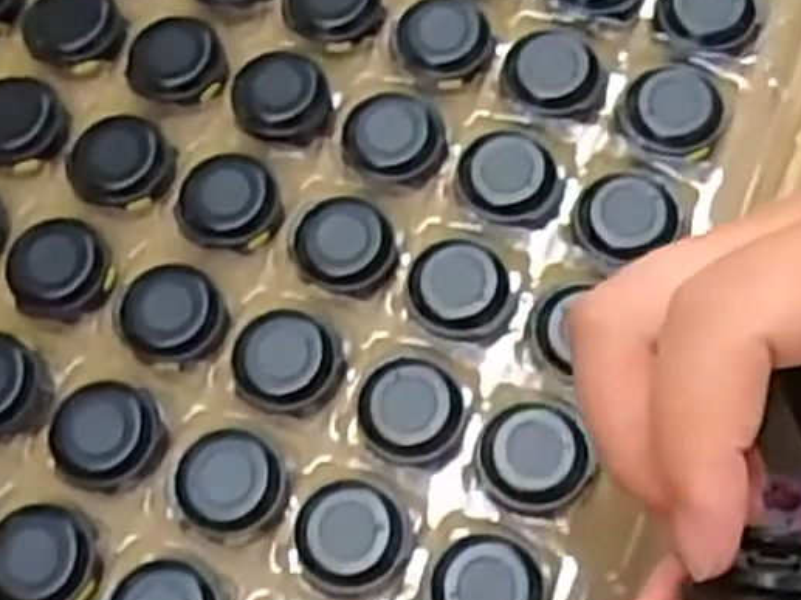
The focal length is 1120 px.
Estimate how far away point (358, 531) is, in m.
0.285
